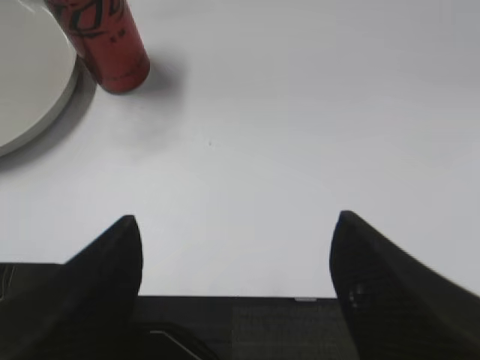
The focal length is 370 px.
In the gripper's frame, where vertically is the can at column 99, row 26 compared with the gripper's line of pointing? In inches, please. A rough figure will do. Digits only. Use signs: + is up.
2
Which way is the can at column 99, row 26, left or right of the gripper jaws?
left
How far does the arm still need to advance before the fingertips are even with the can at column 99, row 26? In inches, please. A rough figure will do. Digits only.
9
